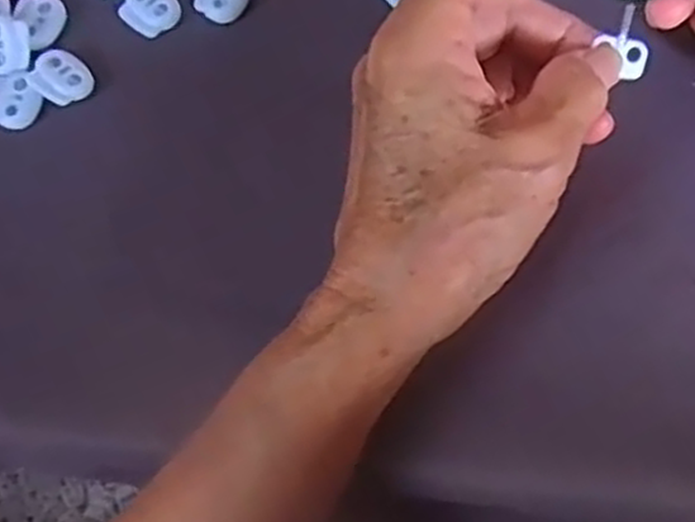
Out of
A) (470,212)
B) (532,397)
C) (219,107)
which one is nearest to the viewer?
(470,212)

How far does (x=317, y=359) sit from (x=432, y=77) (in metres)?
0.083

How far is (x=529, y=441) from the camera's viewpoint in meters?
0.286

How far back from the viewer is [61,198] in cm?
31.8

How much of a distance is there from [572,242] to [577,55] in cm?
6.4

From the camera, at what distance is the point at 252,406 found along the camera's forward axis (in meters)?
0.243

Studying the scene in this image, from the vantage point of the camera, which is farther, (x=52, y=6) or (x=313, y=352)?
(x=52, y=6)

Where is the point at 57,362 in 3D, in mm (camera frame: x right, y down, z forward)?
(-100, 35, 304)

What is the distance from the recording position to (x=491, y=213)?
235 mm

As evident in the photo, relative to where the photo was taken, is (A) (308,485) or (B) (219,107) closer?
(A) (308,485)

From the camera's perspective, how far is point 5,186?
0.320 m

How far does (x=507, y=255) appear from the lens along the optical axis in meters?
0.240

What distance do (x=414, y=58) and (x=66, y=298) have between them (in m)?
0.153

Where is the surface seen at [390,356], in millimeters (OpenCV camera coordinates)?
(12, 26, 237)

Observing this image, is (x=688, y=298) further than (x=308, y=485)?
Yes

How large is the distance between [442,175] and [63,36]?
17.3cm

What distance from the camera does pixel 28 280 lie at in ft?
1.022

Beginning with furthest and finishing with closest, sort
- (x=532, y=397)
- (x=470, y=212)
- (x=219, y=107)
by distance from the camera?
(x=219, y=107), (x=532, y=397), (x=470, y=212)

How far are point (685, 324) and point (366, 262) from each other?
12.0 centimetres

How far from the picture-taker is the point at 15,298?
31.0 cm

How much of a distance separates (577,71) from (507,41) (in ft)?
0.112

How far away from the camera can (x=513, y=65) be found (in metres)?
0.286

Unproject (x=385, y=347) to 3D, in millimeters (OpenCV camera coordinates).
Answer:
(10, 24, 237)
